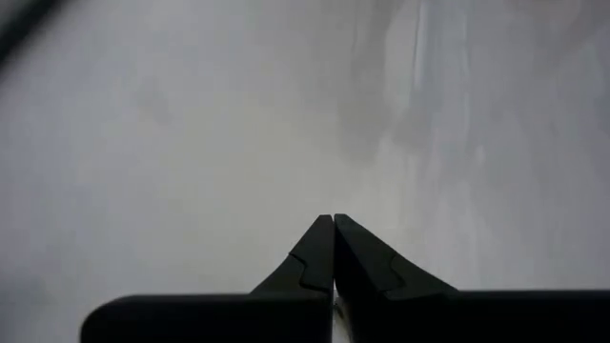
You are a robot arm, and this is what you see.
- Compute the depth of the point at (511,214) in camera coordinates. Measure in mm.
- 242 mm
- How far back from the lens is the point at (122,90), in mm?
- 291 mm
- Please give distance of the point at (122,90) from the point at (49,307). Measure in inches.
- 7.5 in
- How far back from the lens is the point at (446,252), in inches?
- 9.0 in
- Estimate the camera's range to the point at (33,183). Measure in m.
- 0.246 m
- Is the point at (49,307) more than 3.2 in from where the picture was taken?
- yes
